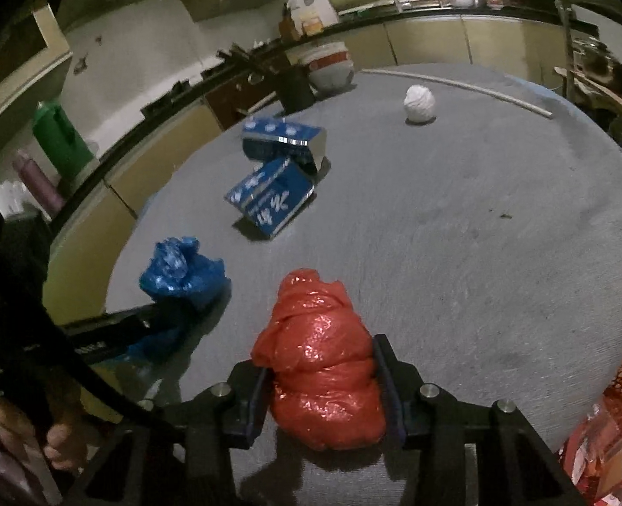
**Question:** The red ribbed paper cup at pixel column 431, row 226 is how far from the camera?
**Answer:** red ribbed paper cup not visible

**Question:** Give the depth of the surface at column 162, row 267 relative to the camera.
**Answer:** 184 millimetres

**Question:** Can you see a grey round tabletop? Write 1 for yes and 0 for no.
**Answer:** 1

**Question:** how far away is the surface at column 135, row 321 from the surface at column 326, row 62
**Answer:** 558 millimetres

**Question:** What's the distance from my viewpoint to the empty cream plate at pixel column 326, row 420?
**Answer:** not in view

